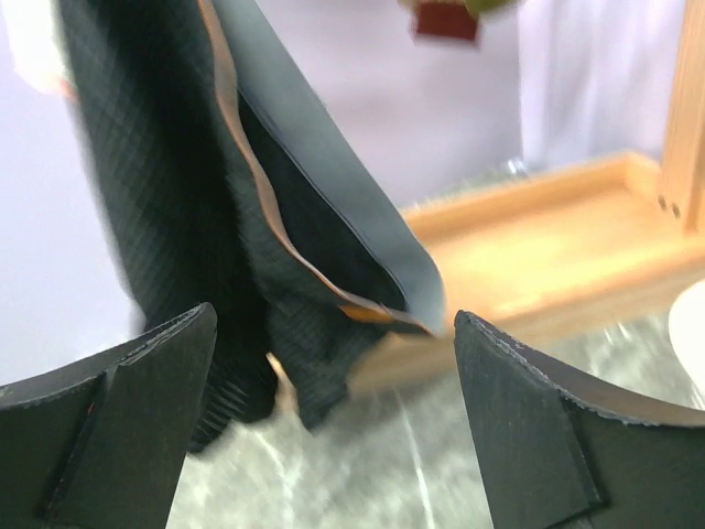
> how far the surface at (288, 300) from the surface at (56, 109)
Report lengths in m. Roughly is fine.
0.40 m
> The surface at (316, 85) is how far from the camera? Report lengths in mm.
572 mm
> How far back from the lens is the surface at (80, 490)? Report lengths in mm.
77 mm
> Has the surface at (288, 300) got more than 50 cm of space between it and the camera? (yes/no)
no
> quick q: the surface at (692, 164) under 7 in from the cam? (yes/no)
no
